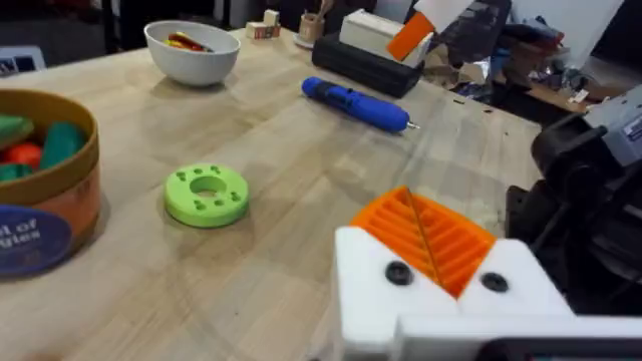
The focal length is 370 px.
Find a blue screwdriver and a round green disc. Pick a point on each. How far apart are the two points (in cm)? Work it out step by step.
Blue screwdriver: at (373, 110), depth ~ 63.3 cm
Round green disc: at (206, 189), depth ~ 41.2 cm
Difference across the image ~ 25.9 cm
Depth difference = 63.3 - 41.2 = 22.1 cm
Straight-line distance = sqrt(difference across the image**2 + depth difference**2) = sqrt(25.9**2 + 22.1**2) = 34.0 cm
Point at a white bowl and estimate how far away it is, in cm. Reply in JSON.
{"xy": [195, 68], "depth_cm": 57.1}
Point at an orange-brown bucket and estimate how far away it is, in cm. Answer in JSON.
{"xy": [50, 201], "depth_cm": 26.0}
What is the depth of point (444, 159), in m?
0.610
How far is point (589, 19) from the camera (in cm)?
180.0
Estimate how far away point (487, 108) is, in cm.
88.9
